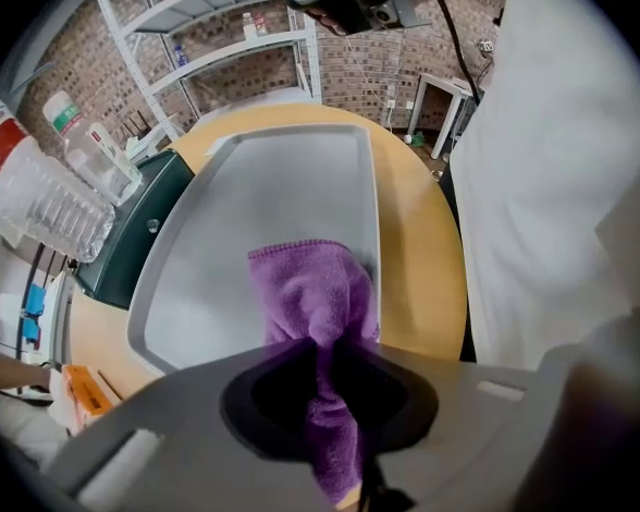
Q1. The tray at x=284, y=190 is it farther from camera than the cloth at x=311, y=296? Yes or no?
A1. yes

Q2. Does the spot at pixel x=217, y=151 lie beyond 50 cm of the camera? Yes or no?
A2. no

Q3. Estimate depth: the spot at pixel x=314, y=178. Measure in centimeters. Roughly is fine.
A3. 19 cm

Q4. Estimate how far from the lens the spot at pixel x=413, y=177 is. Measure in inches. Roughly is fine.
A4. 8 in

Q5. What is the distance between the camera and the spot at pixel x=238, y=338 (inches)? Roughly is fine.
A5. 5 in

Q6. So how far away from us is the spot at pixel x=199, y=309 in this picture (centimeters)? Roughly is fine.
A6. 13 cm

